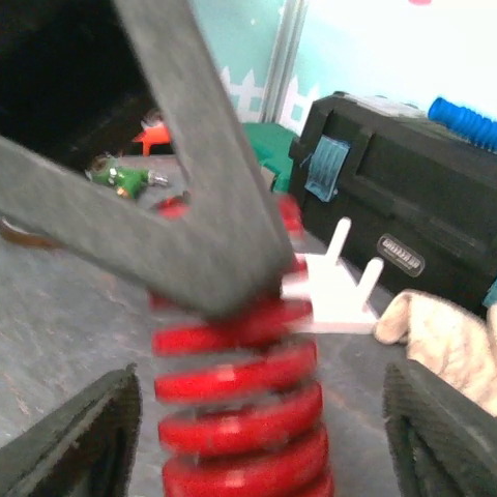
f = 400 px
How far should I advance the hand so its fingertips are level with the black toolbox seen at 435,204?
12.3 inches
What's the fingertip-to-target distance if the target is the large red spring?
1.4 inches
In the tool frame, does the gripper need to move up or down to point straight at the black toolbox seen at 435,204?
down
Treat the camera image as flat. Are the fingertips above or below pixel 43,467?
above
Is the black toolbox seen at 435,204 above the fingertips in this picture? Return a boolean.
true
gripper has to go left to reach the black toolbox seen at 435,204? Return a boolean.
false
